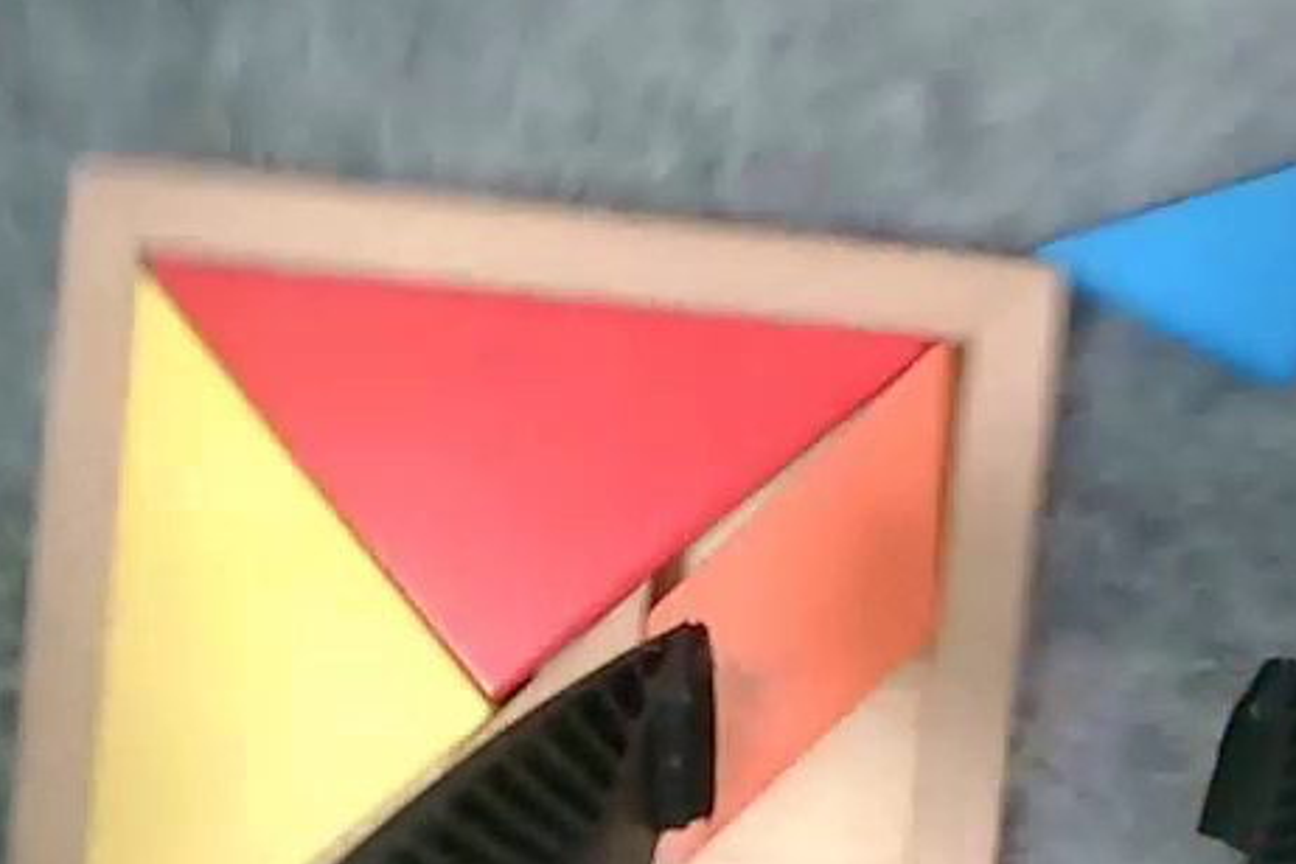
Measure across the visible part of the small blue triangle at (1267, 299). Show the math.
Actual span ≈ 2.4 cm
Edges: (1232, 185), (1292, 378)
Span in the image = √((1292 - 1232)² + (378 - 185)²) = 202 px
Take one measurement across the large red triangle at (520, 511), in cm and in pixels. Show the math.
Actual span ≈ 4.9 cm
Edges: (500, 697), (543, 299)
Span in the image = √((543 - 500)² + (697 - 299)²) = 400 px
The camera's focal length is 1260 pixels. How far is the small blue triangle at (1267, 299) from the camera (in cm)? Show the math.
Distance from the camera = focal length × actual span / span in the image = 1260 × 2.4 / 202 = 15.0 cm
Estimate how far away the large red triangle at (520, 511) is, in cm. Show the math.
Distance from the camera = focal length × actual span / span in the image = 1260 × 4.9 / 400 = 15.4 cm
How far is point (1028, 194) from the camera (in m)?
0.158
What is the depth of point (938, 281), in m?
0.152
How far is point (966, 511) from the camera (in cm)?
15.1
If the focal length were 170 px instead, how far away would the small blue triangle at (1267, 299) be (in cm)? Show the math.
Distance from the camera = focal length × actual span / span in the image = 170 × 2.4 / 202 = 2.0 cm
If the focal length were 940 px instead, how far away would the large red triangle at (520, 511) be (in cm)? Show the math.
Distance from the camera = focal length × actual span / span in the image = 940 × 4.9 / 400 = 11.5 cm
